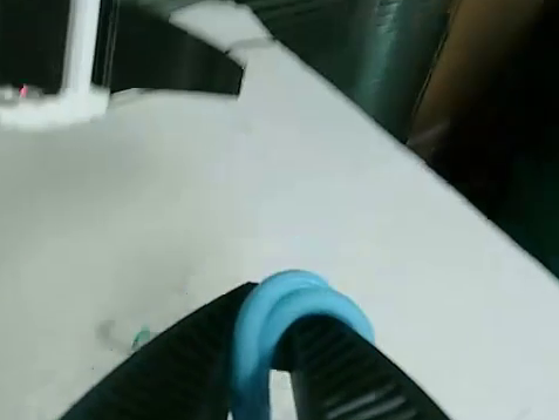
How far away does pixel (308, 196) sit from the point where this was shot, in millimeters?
549
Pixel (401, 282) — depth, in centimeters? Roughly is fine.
49
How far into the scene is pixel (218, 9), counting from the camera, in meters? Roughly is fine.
0.75
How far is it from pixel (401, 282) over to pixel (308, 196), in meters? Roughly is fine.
0.13
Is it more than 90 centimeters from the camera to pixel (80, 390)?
No.
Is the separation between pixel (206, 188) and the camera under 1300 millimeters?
Yes.
